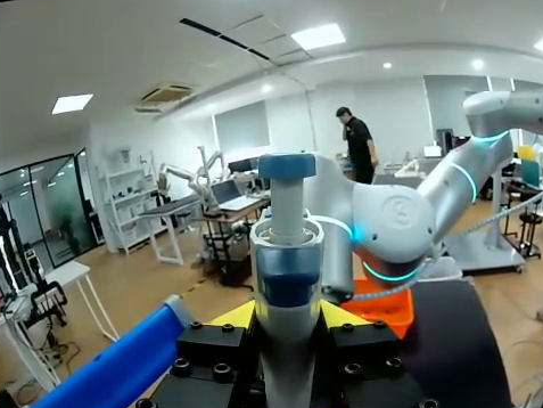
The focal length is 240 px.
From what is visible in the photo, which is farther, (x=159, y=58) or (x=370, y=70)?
(x=370, y=70)

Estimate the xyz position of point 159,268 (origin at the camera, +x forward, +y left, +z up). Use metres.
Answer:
(3.017, 1.554, -0.875)

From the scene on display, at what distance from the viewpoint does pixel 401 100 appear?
13.700ft

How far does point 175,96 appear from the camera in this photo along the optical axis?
3.89 metres

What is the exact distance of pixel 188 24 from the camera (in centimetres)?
175.2

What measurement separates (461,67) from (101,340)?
6.59 m

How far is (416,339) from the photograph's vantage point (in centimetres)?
41.3

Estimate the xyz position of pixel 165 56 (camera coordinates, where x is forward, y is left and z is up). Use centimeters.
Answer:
(232.6, 130.1, 178.4)

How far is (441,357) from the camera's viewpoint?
33.4 centimetres

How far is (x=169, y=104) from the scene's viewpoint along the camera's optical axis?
445.1 centimetres

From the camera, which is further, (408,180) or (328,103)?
(328,103)

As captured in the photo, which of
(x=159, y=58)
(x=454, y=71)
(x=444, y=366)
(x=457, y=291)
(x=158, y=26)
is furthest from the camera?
(x=454, y=71)

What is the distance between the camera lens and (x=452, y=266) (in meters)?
1.37

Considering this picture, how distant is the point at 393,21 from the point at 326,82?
263.9cm

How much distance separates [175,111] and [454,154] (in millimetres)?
5213

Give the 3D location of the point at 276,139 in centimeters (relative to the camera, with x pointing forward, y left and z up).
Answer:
(564.3, -10.0, 153.7)

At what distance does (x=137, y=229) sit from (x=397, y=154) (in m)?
5.45

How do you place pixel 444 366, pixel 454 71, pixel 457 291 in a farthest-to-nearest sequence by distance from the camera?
pixel 454 71
pixel 457 291
pixel 444 366

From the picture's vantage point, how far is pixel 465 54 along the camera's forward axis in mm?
2325

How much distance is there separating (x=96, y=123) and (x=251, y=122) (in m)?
3.69

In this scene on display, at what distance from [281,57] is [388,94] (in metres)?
2.52

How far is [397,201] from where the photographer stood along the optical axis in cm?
25.7

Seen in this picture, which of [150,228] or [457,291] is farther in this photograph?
[150,228]
